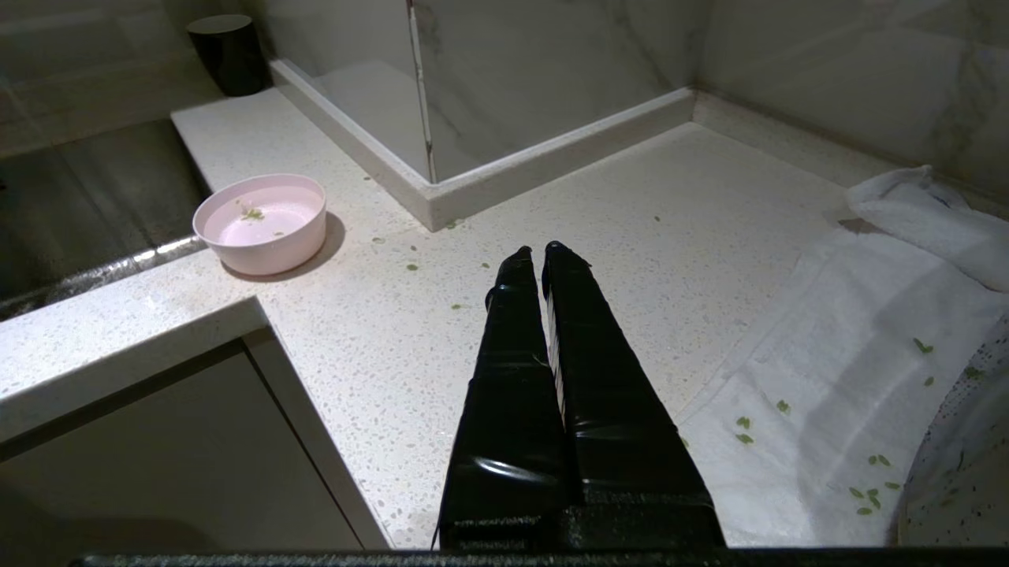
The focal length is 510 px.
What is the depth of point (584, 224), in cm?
52.8
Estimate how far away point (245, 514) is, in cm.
64.4
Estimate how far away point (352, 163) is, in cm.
62.7
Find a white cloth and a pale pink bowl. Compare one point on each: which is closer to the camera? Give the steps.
White cloth: pixel (828, 357), depth ≈ 39.0 cm
Pale pink bowl: pixel (261, 219), depth ≈ 54.2 cm
Compare the depths: 39.0 < 54.2
Answer: white cloth
